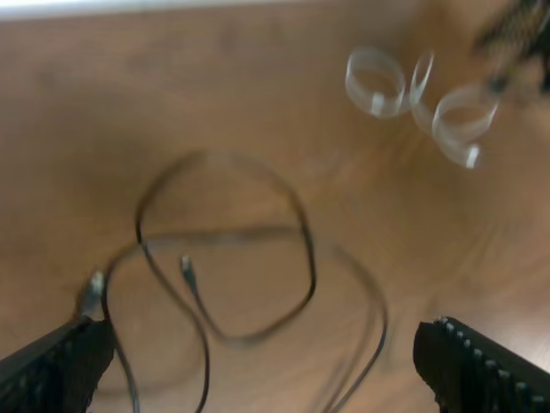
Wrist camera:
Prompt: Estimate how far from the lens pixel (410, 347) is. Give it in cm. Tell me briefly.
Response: Roughly 44.6cm.

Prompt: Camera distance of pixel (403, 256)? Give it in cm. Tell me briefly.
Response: Roughly 49.3cm from the viewpoint.

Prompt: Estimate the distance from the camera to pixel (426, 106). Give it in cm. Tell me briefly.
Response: Around 63.4cm.

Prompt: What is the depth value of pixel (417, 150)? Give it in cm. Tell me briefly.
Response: 58.2cm, roughly.

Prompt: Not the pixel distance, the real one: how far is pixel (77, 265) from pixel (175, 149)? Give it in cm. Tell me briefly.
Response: Around 16.6cm, point to point.

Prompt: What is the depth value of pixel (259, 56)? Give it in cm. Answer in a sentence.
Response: It's 54.2cm away.

